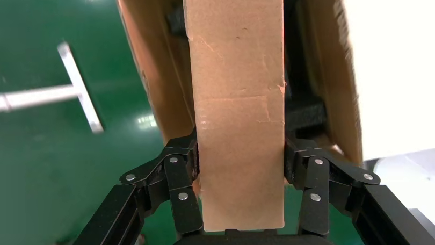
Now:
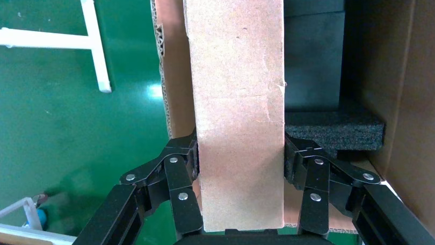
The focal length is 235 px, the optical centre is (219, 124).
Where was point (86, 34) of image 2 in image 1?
[70, 83]
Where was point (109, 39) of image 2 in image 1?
[92, 84]
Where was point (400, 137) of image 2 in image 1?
[332, 110]
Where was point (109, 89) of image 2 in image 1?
[101, 129]
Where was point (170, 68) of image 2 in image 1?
[155, 97]
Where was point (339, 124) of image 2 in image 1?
[291, 111]
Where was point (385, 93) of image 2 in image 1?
[318, 80]
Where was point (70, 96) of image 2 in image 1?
[64, 143]
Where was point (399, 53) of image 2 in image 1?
[317, 51]
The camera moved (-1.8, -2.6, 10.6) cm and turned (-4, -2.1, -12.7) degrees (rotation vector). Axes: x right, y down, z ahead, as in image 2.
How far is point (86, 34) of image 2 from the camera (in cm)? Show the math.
In image 1: (70, 83)
Lens distortion: small
With the camera's turn undone = (70, 83) rotated by (4, 2.1, 12.7) degrees = (93, 36)
Parallax in x = 93 − 86 = 7 px, too small to triangulate
Depth ≈ 125.4 cm
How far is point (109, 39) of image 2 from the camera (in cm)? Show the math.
In image 1: (92, 84)
Lens distortion: small
With the camera's turn undone = (92, 84) rotated by (4, 2.1, 12.7) degrees = (114, 42)
Parallax in x = 114 − 109 = 5 px, too small to triangulate
Depth ≈ 123.0 cm
